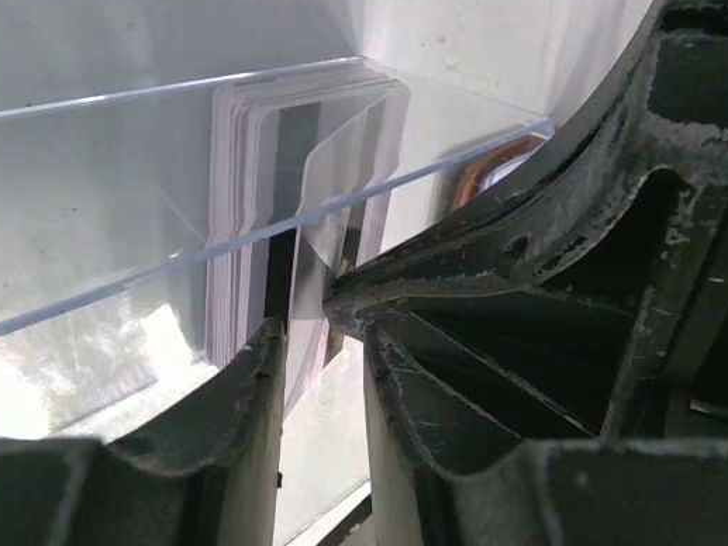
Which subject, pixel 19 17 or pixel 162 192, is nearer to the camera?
pixel 19 17

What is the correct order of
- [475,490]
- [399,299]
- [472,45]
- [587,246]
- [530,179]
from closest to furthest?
[475,490] < [587,246] < [530,179] < [399,299] < [472,45]

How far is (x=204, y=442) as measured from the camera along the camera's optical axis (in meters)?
0.074

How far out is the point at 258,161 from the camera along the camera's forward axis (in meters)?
0.158

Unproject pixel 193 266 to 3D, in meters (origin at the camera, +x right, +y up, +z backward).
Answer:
(-0.047, 0.002, -0.166)

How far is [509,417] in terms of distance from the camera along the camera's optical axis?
0.453 feet

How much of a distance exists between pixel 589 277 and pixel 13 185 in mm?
111

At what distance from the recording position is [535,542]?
3.6 centimetres

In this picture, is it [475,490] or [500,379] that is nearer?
[475,490]

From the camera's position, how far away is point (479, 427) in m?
0.082

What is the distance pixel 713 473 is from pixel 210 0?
13.3cm

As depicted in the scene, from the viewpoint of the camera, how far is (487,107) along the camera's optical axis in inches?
9.71

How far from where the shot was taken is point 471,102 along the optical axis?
0.769ft

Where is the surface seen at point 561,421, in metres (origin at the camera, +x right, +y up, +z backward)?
(0.041, -0.031, -0.130)

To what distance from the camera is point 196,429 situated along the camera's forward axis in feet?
0.259

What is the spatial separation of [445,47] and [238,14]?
8.9cm

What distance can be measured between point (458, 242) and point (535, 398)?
3.8 centimetres

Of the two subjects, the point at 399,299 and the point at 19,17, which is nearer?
the point at 19,17

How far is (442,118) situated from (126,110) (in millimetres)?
128

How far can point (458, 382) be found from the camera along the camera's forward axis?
0.146 meters

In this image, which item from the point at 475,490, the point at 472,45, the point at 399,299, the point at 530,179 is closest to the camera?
the point at 475,490

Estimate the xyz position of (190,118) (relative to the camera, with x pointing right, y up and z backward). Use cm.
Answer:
(-4.2, 3.7, -14.3)

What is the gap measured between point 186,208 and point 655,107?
11.5 cm
